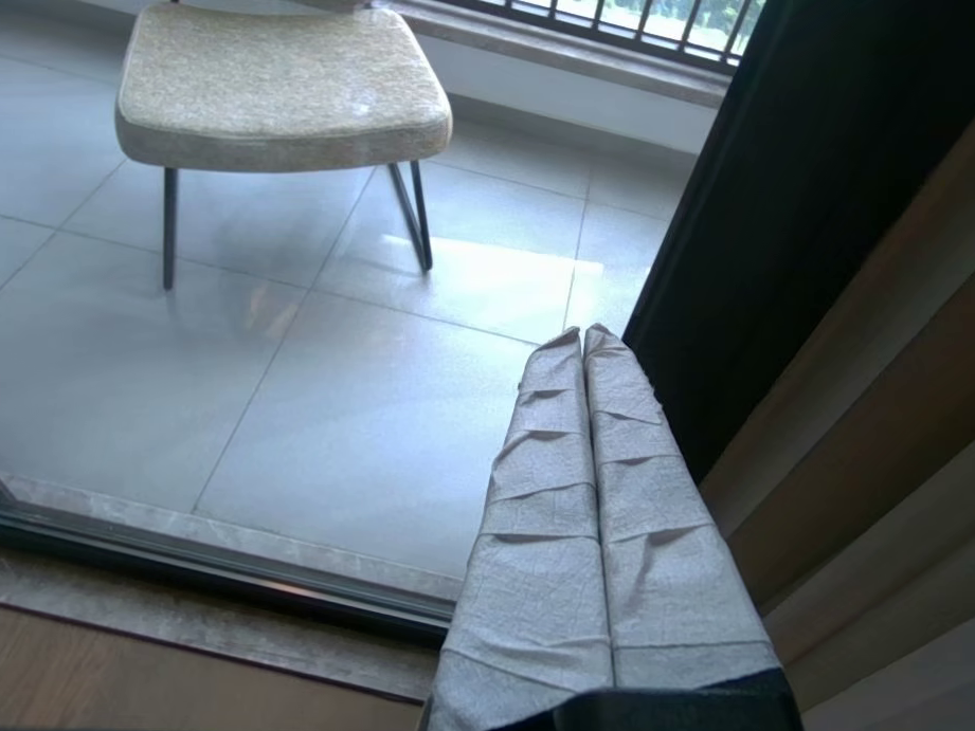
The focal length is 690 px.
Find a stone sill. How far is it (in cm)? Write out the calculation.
Position in the image: (109, 615)
Opposite edges: (130, 634), (141, 583)
Span in the image = sqrt((141 - 130)^2 + (634 - 583)^2) = 52 px
Real span: about 8.3 cm
Distance from the camera = focal length * real span / span in the image = 690 * 8.3 / 52 = 110.1 cm
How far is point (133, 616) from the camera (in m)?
1.109
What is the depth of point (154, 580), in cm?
113.4
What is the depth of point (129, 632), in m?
1.089
